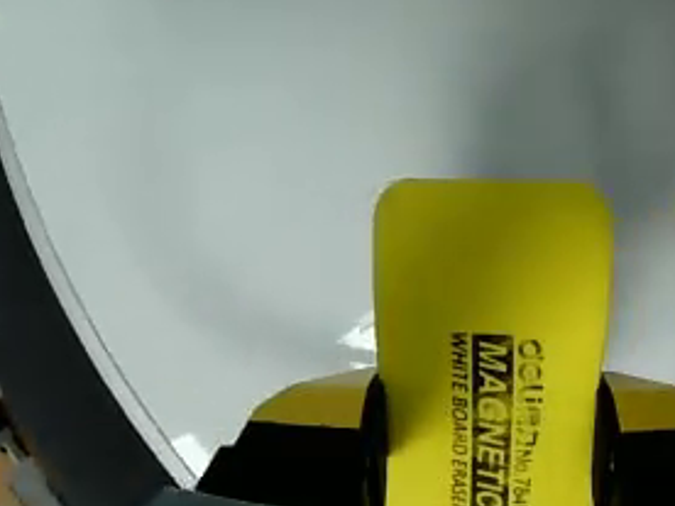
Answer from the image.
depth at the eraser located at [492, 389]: 93 millimetres
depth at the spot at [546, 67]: 155 millimetres
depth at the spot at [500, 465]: 94 millimetres
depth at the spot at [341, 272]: 198 millimetres
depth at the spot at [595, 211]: 85 millimetres
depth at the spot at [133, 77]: 218 millimetres
